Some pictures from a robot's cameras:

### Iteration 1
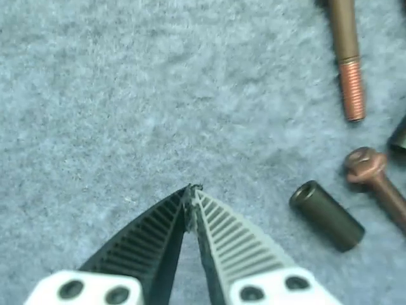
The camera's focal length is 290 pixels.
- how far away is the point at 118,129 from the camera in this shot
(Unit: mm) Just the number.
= 157
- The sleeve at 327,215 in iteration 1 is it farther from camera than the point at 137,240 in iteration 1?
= yes

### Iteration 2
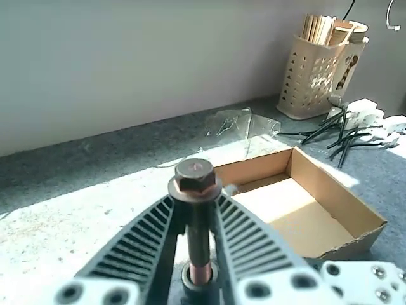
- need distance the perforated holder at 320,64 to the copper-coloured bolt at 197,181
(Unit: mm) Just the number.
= 507
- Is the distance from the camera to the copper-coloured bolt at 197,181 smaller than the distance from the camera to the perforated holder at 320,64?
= yes
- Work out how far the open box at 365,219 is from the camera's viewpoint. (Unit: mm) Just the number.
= 334
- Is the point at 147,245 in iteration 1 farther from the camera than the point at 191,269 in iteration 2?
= no
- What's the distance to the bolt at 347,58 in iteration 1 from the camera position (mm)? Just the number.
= 134

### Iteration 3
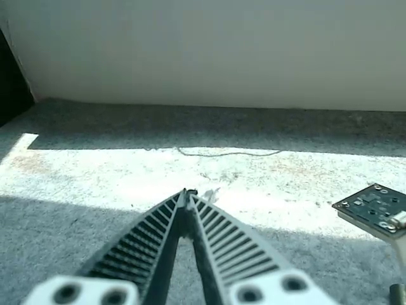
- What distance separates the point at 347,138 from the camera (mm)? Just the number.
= 412
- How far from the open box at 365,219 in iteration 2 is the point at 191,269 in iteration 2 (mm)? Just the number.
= 281

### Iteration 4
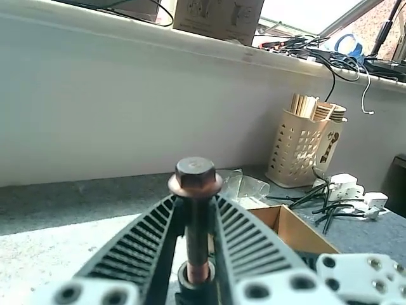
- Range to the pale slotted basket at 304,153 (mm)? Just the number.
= 612
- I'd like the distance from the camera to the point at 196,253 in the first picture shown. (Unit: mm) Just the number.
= 159
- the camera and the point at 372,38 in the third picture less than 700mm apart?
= yes
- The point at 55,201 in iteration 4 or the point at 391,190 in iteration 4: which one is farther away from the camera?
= point at 391,190 in iteration 4
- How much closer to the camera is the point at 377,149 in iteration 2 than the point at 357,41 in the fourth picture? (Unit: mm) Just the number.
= 349
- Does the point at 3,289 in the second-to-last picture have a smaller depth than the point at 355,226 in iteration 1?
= no
